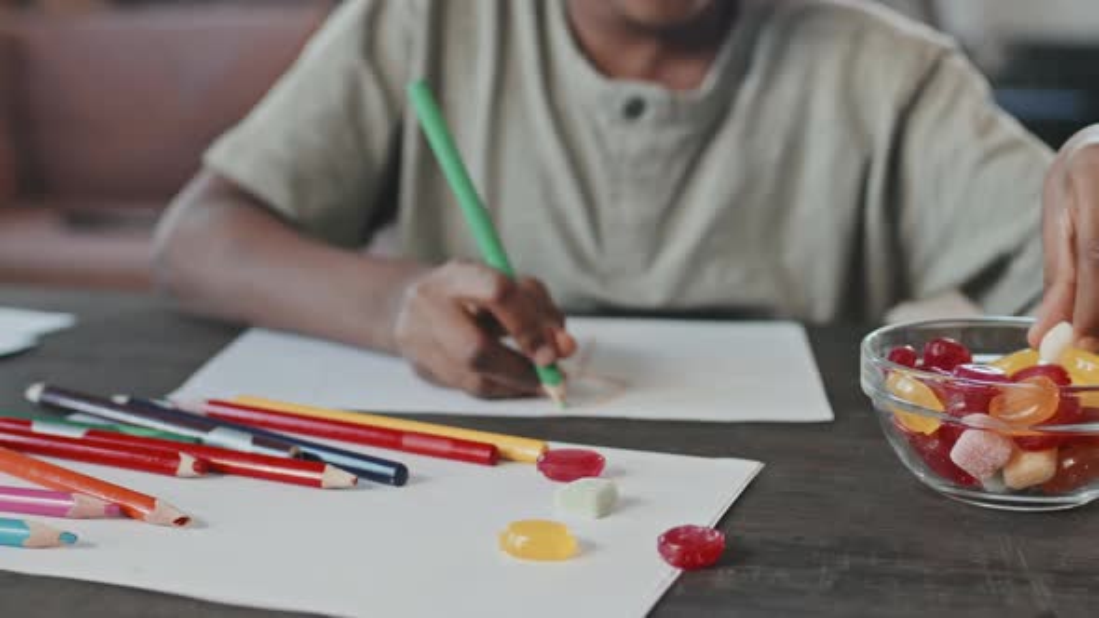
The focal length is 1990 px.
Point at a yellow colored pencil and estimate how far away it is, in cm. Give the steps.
Pixel: (371, 419)
Endpoints: (237, 397), (542, 449)
Size in pixels = √((542 - 237)² + (449 - 397)²) = 309 px
Physical size ≈ 12.4 cm
Distance from the camera = focal length · physical size / size in pixels = 1990 · 12.4 / 309 = 79.9 cm
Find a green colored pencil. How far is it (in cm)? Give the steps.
Pixel: (472, 207)
Endpoints: (416, 84), (561, 404)
Size in pixels = √((561 - 416)² + (404 - 84)²) = 351 px
Physical size ≈ 16.6 cm
Distance from the camera = focal length · physical size / size in pixels = 1990 · 16.6 / 351 = 94.1 cm
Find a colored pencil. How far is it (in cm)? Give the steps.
Pixel: (231, 460)
Endpoints: (0, 419), (354, 483)
Size in pixels = √((354 - 0)² + (483 - 419)²) = 360 px
Physical size ≈ 13.9 cm
Distance from the camera = focal length · physical size / size in pixels = 1990 · 13.9 / 360 = 76.8 cm
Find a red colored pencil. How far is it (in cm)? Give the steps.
Pixel: (351, 430)
Endpoints: (183, 404), (496, 456)
Size in pixels = √((496 - 183)² + (456 - 404)²) = 317 px
Physical size ≈ 12.9 cm
Distance from the camera = focal length · physical size / size in pixels = 1990 · 12.9 / 317 = 81.0 cm
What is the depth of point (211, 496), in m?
0.753
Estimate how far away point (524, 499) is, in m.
0.748
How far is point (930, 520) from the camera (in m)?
0.726
